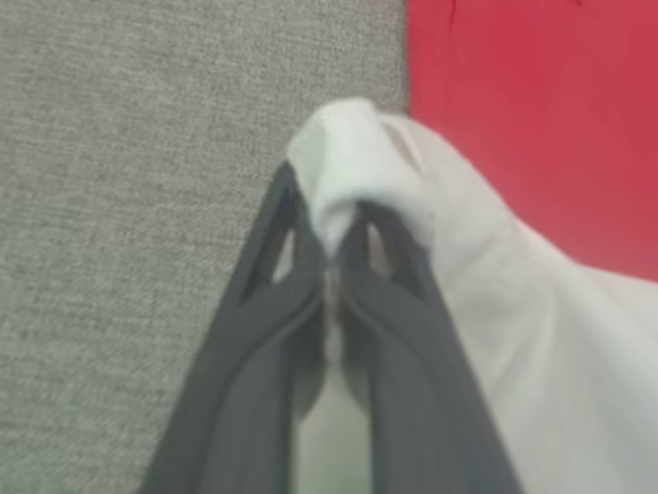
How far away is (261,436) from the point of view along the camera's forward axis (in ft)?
0.23

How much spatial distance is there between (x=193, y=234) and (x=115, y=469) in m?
0.05

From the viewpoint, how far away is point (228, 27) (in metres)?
0.19

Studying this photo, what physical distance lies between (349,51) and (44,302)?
0.10m

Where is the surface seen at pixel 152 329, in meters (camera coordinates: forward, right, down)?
(0.146, -0.032, 0.014)

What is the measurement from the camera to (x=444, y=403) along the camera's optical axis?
0.07 m

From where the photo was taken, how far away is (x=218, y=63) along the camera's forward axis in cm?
18.3

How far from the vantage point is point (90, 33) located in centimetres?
18.0

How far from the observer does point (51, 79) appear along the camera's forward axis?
170 millimetres

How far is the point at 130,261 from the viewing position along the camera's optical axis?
15.2 centimetres

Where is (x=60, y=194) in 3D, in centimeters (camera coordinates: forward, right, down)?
(15.6, -5.3, -1.1)

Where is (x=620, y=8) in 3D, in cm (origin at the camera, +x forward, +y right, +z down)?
(23.4, 9.3, -7.6)

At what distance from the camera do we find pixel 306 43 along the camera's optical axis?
0.635ft

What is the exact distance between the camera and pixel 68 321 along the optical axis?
0.472ft
